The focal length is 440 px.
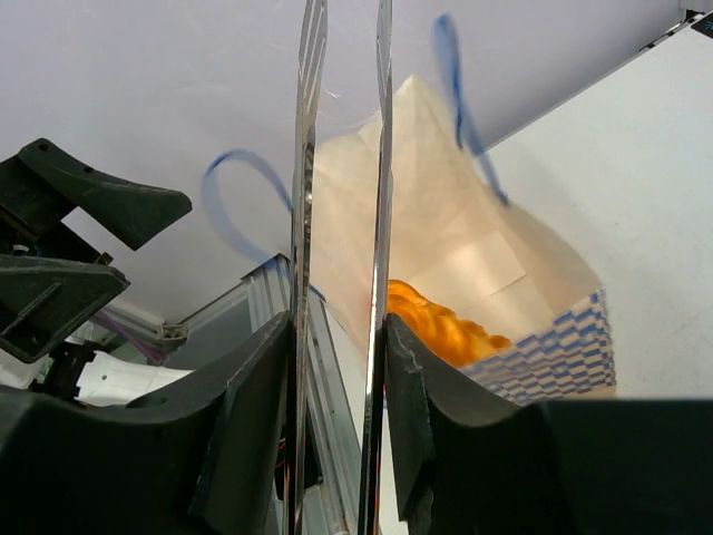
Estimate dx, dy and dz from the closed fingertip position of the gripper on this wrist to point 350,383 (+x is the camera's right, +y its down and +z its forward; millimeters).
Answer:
(-3, 138, 465)

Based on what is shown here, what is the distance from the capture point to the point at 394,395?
106 millimetres

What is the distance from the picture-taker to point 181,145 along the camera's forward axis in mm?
605

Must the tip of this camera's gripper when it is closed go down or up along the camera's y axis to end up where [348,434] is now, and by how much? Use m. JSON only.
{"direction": "down", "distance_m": 0.198}

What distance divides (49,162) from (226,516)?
31.3 cm

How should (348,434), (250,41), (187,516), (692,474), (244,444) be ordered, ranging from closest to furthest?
(692,474) → (187,516) → (244,444) → (250,41) → (348,434)

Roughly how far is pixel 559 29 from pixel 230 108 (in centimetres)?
48.5

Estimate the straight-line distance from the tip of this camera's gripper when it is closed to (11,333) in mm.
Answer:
214

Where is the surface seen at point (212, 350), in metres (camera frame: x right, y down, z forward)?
(-0.265, 0.140, 0.798)

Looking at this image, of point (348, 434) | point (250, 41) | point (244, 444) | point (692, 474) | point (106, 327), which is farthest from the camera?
point (106, 327)

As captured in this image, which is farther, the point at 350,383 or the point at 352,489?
the point at 350,383

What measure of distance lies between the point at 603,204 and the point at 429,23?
326 mm

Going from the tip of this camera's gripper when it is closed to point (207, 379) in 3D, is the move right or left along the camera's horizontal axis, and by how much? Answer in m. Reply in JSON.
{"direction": "left", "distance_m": 0.024}

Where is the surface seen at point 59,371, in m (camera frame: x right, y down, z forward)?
(-0.385, 0.127, 0.559)

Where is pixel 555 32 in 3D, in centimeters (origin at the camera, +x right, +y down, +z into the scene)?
(28.8, -35.0, 62.6)

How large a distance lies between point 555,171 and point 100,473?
66.5 centimetres

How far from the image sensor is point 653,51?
2.042 ft

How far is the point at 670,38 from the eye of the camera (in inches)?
24.36

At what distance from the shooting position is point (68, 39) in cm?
48.2

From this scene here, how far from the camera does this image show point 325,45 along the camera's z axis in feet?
1.820

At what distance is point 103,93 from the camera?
53.0 cm

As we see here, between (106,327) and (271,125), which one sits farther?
(106,327)

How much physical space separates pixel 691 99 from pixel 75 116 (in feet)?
2.574

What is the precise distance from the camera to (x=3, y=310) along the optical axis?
9.45 inches

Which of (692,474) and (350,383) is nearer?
(692,474)

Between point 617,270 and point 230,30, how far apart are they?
53.7cm

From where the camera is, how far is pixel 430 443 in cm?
6.1
